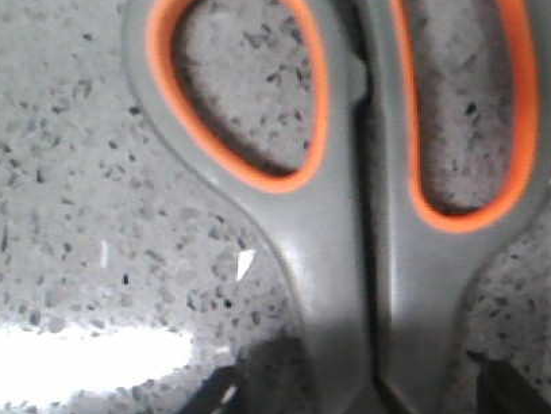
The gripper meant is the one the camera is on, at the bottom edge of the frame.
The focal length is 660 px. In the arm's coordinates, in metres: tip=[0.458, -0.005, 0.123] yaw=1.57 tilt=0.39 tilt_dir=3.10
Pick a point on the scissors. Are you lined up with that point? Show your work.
Scissors: pixel (376, 333)
Going straight down, the gripper lands at: (367, 401)
Gap right in the picture: about 0.002 m
Gap up in the picture: about 0.013 m
Picture right, in the arm's axes = (cos(yaw), sin(yaw)) = (cos(1.57), sin(1.57)) = (0.001, 1.000)
Picture up, in the arm's axes = (-sin(yaw), cos(yaw)) = (-1.000, 0.001)
Move = gap right * picture right + gap up * picture up = 0.002 * (0.001, 1.000) + 0.013 * (-1.000, 0.001) = (-0.013, 0.002) m
New position = tip + move = (0.458, -0.005) + (-0.013, 0.002) = (0.445, -0.003) m
Distance to move = sqrt((-0.013)^2 + 0.002^2) = 0.013 m
Lined up (within 0.02 m)? 0.013 < 0.02, so yes
